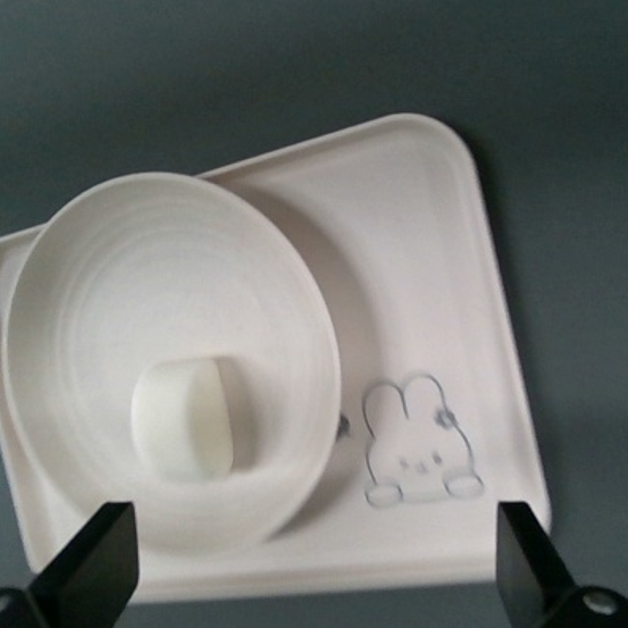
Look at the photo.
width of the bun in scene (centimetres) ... 5
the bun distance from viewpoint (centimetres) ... 30
